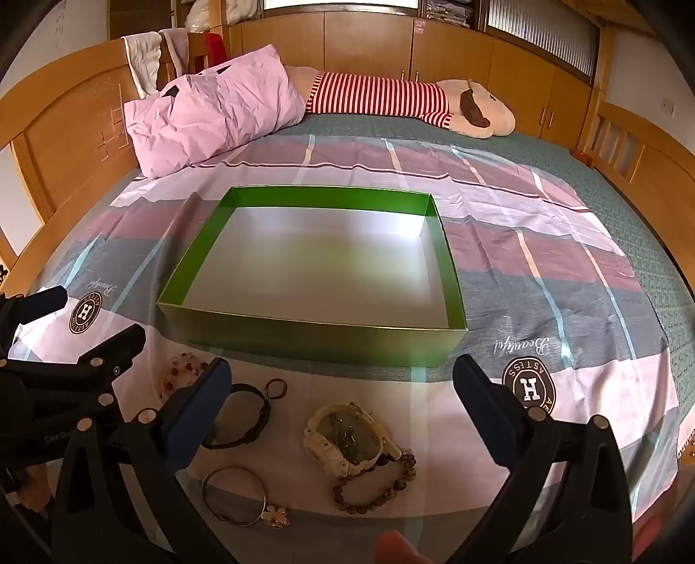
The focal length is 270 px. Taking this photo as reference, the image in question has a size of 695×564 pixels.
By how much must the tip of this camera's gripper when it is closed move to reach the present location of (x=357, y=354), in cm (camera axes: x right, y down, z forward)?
(1.2, 2.6, 10.3)

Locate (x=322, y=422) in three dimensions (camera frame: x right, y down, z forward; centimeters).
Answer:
(-1.7, 11.6, 20.1)

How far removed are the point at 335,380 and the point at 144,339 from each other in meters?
0.17

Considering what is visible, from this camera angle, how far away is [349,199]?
0.34 m

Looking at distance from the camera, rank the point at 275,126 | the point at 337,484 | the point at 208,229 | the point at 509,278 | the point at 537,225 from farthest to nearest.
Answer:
the point at 275,126 > the point at 537,225 > the point at 509,278 > the point at 208,229 > the point at 337,484

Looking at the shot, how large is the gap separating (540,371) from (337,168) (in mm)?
508

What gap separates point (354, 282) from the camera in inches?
12.55

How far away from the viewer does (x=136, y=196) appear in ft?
1.60

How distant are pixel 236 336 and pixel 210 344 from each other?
5.1cm

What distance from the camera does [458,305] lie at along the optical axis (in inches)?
8.38

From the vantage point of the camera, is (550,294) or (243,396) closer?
(243,396)

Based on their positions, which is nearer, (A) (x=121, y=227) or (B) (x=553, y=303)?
(B) (x=553, y=303)

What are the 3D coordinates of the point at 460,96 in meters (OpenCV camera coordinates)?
(0.436, -0.695, 0.740)

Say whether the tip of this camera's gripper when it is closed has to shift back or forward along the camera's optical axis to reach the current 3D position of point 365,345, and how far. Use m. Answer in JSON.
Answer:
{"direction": "forward", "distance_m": 0.089}

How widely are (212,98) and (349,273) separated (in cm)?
62.2

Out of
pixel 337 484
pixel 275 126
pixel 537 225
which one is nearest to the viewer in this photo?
pixel 337 484

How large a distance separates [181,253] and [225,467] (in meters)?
0.31

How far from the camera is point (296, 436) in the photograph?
0.20m

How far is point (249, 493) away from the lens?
16.5 centimetres

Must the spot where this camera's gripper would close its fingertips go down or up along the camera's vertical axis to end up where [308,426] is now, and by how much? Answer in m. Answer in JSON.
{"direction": "down", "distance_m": 0.078}

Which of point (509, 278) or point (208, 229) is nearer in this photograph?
point (208, 229)

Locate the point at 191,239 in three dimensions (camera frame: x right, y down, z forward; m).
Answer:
(-0.243, -0.071, 0.376)

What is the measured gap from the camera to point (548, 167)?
677 millimetres

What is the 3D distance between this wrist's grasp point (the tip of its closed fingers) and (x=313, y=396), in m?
0.12

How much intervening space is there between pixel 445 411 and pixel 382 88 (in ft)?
3.39

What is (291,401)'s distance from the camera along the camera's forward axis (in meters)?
0.23

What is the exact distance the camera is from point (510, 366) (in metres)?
0.24
